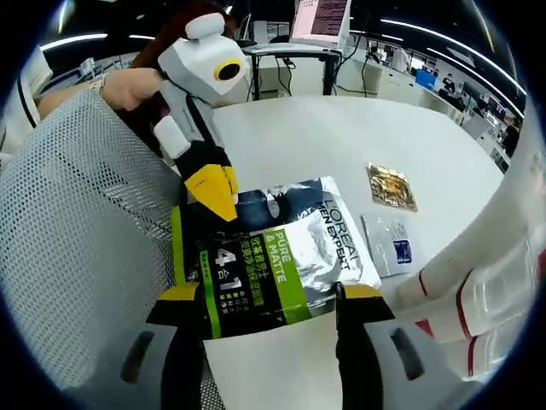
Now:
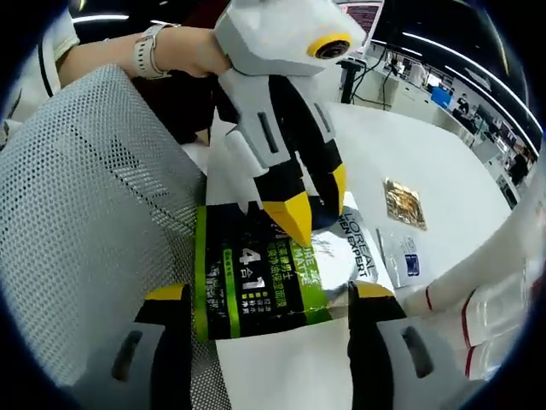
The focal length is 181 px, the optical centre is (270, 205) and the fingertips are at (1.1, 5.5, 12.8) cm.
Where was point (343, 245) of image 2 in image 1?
[323, 236]
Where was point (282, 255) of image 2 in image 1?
[257, 254]
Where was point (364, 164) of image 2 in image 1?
[349, 154]
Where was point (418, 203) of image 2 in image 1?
[406, 185]
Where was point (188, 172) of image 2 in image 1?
[170, 183]
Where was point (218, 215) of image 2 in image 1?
[192, 217]
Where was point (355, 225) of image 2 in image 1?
[336, 212]
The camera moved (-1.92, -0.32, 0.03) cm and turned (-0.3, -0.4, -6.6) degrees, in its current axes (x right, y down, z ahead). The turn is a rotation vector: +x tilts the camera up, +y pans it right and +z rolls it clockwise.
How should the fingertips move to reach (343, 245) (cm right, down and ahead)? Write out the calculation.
In image 1: (323, 236)
Lens distortion: too large to triangulate
Depth by eye ≈ 14.3 cm
Right of the camera ≈ 6.2 cm
Down from the camera ≈ 3.4 cm
From the fingertips = (right, down, depth) - fingertips = (6.2, 3.4, 14.3) - (1.1, 5.5, 12.8) = (5.1, -2.1, 1.5) cm
Between the fingers? no
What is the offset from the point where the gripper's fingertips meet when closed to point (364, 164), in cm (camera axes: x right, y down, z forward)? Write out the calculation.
In image 1: (349, 154)
Lens distortion: too large to triangulate
Depth by eye ≈ 22.3 cm
Right of the camera ≈ 13.1 cm
Down from the camera ≈ -5.7 cm
From the fingertips = (right, down, depth) - fingertips = (13.1, -5.7, 22.3) - (1.1, 5.5, 12.8) = (12.0, -11.2, 9.5) cm
Between the fingers? no
